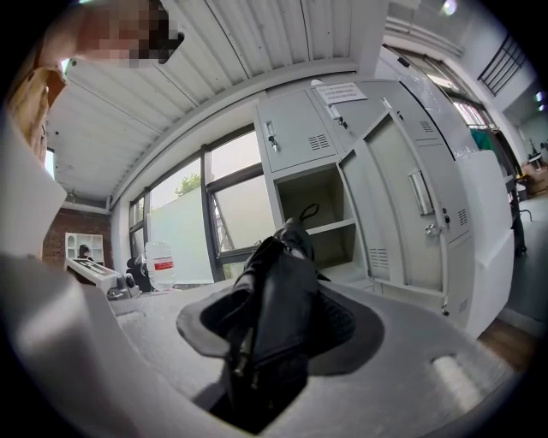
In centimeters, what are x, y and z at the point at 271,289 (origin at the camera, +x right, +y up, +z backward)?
(-0.3, -5.2, -8.5)

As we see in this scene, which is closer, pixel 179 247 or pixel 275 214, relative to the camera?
pixel 275 214

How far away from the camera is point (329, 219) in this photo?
79.6 centimetres

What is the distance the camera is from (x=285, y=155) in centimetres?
48.0

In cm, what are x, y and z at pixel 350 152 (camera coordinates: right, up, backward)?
(23.4, 20.2, -34.8)

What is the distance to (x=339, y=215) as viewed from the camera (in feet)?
2.182

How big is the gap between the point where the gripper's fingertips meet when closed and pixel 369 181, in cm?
36.8

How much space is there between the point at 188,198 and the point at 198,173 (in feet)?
1.265

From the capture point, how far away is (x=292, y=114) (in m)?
0.492

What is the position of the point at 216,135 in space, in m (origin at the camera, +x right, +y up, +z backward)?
(-0.806, 1.101, -1.484)

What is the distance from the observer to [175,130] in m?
1.262

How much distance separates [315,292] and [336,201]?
2.205ft

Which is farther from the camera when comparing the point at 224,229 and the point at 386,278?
the point at 224,229

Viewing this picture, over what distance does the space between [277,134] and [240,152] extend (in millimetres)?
1192

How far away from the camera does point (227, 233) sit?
1.441 metres

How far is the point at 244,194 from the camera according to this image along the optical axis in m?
1.422

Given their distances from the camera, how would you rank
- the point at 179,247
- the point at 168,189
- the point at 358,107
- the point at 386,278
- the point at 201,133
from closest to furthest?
the point at 386,278 → the point at 358,107 → the point at 201,133 → the point at 179,247 → the point at 168,189

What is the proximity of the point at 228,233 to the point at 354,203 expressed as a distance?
1348 mm

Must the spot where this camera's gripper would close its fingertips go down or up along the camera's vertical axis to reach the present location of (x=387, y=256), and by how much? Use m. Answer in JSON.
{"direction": "down", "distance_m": 0.056}

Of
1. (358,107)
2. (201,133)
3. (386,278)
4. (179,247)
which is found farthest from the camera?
(179,247)

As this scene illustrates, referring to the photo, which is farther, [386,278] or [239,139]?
[239,139]

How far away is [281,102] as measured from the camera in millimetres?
515

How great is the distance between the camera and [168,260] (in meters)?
0.948

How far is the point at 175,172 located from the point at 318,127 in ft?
7.473

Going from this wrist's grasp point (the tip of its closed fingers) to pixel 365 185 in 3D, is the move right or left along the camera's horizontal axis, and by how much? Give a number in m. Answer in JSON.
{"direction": "right", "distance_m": 0.271}

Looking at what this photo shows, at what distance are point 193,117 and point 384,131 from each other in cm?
189.8

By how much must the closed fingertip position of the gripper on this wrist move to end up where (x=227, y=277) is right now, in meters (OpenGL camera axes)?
(-0.563, -0.659, -1.275)
